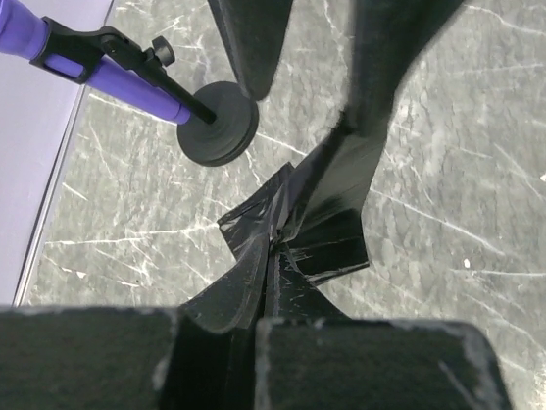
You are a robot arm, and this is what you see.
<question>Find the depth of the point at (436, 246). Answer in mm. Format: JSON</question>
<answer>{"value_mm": 365}</answer>
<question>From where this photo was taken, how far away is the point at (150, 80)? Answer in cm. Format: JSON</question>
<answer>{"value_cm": 39.3}</answer>
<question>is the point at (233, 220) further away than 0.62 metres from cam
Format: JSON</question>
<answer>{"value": false}</answer>
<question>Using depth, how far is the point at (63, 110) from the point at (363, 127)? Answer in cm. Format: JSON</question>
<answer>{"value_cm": 65.9}</answer>
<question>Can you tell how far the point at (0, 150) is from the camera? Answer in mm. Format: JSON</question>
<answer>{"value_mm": 566}</answer>
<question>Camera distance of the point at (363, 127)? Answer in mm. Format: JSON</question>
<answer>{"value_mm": 124}</answer>
